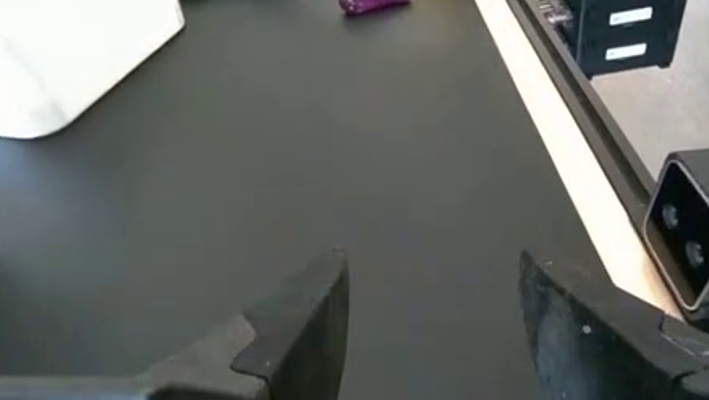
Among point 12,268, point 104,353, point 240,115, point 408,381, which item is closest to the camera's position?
point 408,381

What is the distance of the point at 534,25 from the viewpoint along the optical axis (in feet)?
1.210

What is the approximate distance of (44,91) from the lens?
360 millimetres

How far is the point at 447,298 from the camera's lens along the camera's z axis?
21.8 centimetres

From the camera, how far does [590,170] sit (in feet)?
0.824

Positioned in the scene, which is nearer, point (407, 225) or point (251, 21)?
point (407, 225)

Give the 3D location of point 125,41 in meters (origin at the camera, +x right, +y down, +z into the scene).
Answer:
(-0.177, -0.123, 0.412)

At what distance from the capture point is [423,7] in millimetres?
416

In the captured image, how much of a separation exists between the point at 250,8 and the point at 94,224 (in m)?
0.261

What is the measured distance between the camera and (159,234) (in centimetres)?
28.3

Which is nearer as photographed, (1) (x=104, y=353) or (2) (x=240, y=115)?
(1) (x=104, y=353)

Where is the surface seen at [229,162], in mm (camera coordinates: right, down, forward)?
(-74, -22, 316)

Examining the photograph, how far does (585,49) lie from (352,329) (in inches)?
19.32

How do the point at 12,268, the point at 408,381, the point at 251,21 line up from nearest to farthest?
the point at 408,381 → the point at 12,268 → the point at 251,21

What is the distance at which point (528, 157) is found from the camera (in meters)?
0.267

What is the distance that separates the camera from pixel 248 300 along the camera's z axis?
0.786 ft

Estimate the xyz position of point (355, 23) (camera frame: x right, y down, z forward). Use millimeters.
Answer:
(1, -142, 416)

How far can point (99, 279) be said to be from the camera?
0.268 metres

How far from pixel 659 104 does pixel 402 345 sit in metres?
1.632

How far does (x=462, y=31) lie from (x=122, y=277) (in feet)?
0.899

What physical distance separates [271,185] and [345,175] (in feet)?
0.138

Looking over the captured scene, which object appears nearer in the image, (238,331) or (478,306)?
(238,331)

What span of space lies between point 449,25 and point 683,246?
0.848ft
